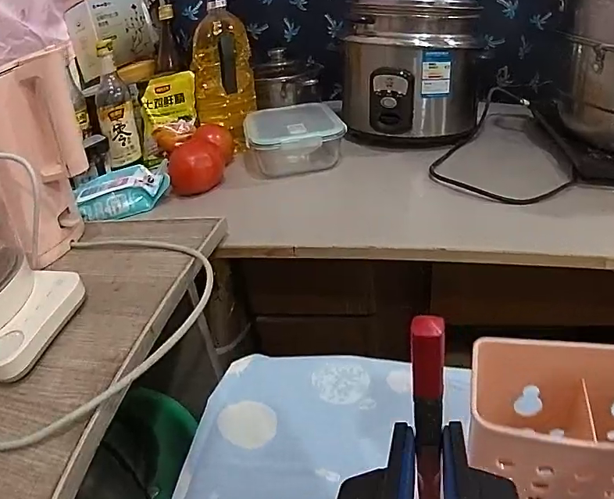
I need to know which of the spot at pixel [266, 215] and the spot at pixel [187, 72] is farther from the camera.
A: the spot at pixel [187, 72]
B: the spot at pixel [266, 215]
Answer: A
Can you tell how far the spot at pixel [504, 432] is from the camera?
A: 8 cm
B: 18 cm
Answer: B
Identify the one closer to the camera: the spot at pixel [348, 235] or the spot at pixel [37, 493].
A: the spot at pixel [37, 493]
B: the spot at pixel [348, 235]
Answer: A
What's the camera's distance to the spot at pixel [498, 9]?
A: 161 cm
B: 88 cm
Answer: B
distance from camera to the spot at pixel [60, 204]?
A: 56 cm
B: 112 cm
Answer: A
